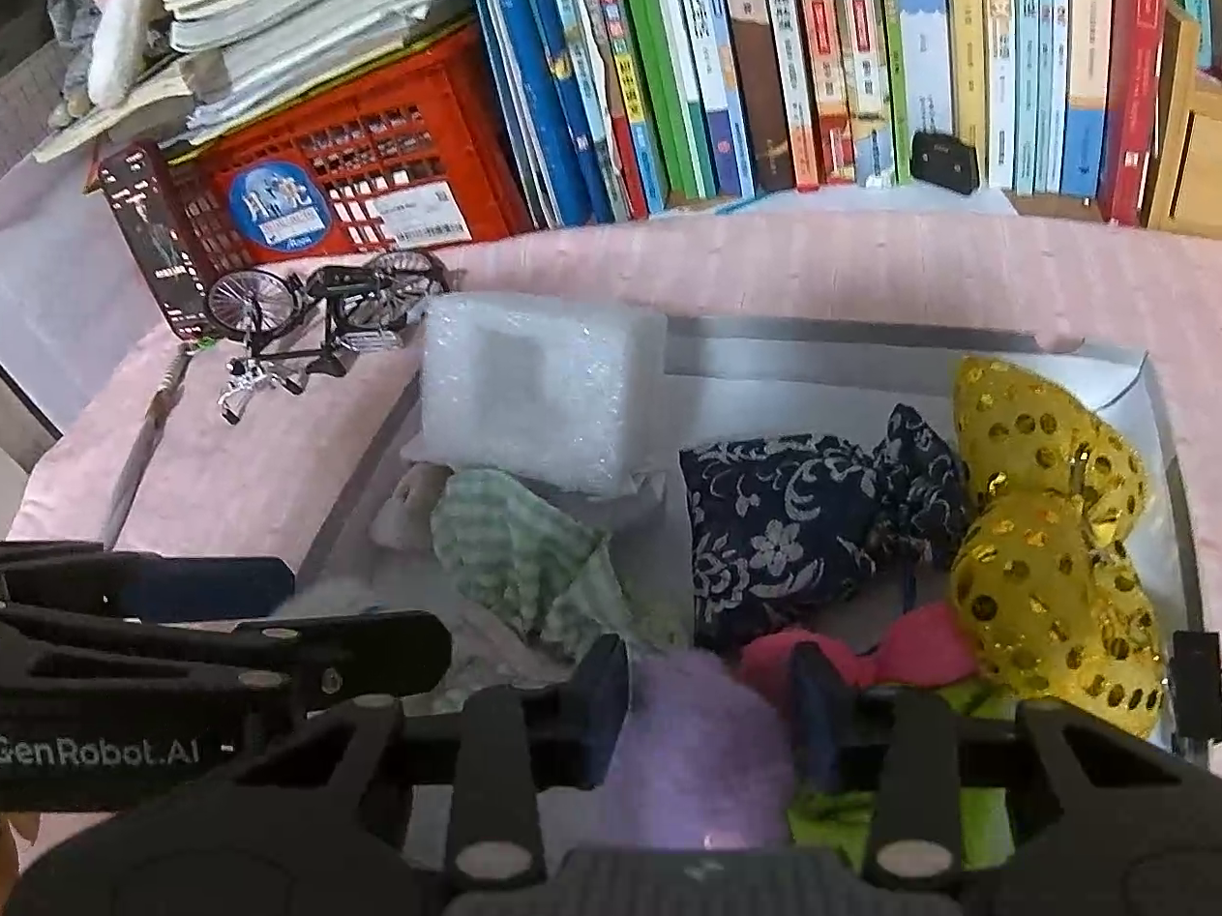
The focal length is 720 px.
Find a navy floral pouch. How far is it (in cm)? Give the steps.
Position in the image: (793, 532)
Opposite edges: (691, 554), (967, 496)
Size in pixels = √((967 - 691)² + (554 - 496)²) = 282 px
Real size ≈ 8.6 cm
Depth = focal length · real size / size in pixels = 720 · 8.6 / 282 = 22.0 cm
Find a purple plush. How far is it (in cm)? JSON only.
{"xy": [701, 754], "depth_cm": 13.0}
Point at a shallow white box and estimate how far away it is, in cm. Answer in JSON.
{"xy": [1142, 377], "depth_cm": 23.3}
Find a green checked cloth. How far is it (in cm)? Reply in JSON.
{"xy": [522, 556], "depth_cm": 19.3}
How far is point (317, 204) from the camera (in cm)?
41.1
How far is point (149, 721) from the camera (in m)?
0.07
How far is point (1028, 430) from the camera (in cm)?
18.8
